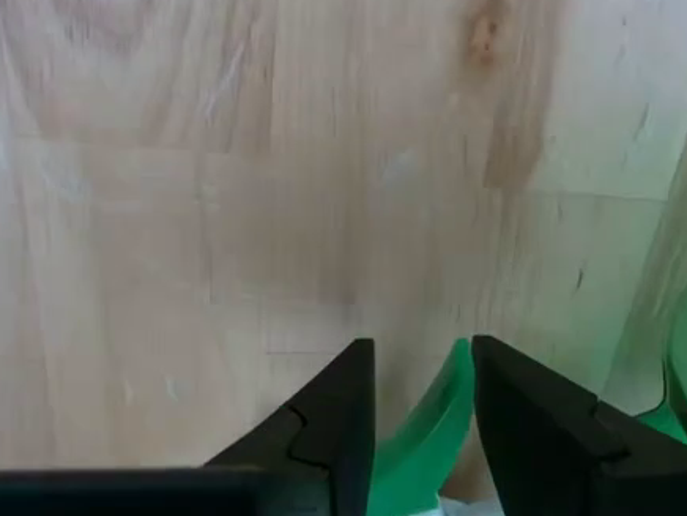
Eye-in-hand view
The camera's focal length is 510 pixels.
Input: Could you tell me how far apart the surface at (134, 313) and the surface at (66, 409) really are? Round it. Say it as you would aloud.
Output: three centimetres
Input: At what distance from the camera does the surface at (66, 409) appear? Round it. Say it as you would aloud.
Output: thirteen centimetres
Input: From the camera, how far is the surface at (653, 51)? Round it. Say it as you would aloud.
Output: eleven centimetres
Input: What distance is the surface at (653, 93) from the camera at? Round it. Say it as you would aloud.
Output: twelve centimetres
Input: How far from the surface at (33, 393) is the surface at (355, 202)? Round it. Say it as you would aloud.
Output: nine centimetres
